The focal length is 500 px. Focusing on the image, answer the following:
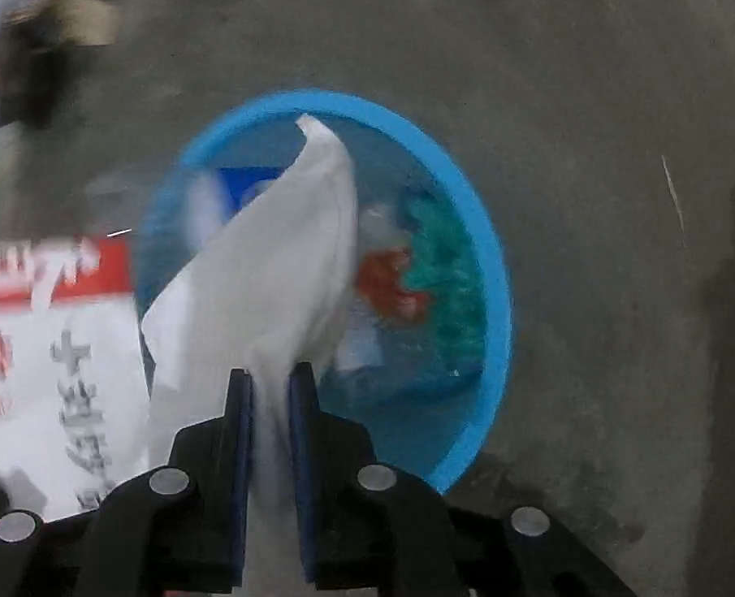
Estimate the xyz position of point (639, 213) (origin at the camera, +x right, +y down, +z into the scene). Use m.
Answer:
(0.231, -0.065, 0.371)

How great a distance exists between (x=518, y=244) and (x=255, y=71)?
358 mm

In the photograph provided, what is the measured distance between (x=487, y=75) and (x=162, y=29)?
48.9cm

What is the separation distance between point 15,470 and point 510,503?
1.322ft

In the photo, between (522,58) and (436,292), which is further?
(522,58)

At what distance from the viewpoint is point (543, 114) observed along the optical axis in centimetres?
39.8

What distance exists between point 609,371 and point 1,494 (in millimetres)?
427

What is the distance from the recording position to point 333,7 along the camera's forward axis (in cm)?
48.5

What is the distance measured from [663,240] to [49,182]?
0.932 meters

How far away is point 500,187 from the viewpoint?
421mm

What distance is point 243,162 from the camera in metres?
0.314

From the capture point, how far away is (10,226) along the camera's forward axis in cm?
85.1

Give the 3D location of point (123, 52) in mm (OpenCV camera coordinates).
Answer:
(-372, -393, 656)

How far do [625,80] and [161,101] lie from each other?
0.578 metres

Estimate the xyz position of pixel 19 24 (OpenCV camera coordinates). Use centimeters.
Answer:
(-59.2, -48.9, 62.9)

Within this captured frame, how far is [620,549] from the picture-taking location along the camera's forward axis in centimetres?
38.0

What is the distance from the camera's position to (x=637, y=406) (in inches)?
14.92

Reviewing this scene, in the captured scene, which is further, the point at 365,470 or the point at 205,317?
the point at 205,317

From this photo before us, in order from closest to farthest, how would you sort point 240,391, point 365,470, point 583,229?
point 365,470 < point 240,391 < point 583,229

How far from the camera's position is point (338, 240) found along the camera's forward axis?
15.3 cm

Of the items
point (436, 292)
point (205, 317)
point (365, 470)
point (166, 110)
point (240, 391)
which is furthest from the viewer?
point (166, 110)

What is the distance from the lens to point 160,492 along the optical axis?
71 millimetres
